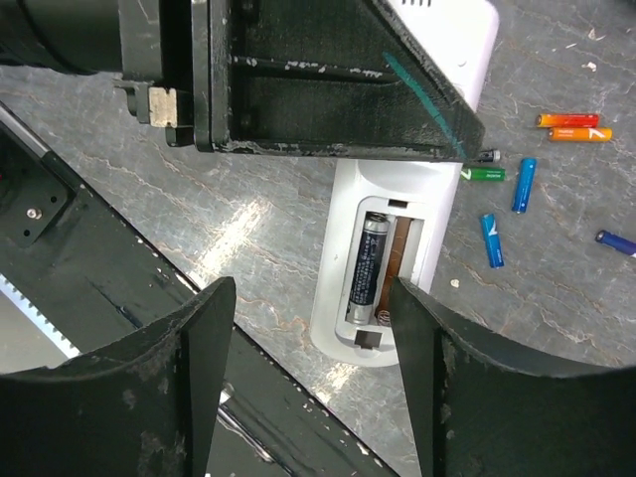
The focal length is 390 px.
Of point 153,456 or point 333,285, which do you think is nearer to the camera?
point 153,456

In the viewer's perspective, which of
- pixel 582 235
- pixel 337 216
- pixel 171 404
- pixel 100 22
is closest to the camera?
pixel 171 404

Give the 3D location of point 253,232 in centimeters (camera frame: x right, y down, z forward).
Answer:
(-5.4, -0.6, 33.5)

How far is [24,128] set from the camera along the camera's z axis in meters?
0.360

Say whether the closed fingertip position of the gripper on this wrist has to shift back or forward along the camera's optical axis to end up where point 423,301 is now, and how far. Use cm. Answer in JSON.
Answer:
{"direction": "back", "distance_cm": 3.4}

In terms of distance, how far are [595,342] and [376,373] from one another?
17.5 centimetres

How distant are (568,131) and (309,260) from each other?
228 mm

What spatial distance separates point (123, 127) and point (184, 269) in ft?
0.462

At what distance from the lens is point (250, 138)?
0.376ft

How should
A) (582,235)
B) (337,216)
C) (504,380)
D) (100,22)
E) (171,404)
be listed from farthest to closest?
(582,235) → (337,216) → (100,22) → (171,404) → (504,380)

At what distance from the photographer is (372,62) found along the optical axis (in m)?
0.113

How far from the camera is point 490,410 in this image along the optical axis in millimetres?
66

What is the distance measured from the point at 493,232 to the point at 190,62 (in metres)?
0.266

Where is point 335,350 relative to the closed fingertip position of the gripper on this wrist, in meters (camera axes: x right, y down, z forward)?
(0.010, 0.027, 0.009)

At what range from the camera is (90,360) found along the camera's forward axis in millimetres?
77

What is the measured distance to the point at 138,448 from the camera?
6.9 cm

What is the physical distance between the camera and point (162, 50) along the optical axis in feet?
0.314

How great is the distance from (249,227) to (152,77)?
9.50 inches

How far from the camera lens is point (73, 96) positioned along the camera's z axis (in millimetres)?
355

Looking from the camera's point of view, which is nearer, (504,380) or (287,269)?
(504,380)

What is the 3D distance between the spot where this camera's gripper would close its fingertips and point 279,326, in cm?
19.4

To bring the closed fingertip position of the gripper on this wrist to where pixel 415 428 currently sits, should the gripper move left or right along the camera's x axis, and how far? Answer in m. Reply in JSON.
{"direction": "right", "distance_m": 0.032}

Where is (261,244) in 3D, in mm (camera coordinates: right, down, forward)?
(-47, 5, 335)

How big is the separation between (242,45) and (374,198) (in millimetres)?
64

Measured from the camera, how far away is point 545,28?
30.9 cm

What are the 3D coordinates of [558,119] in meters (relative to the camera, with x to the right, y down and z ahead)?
(0.189, -0.093, 0.299)
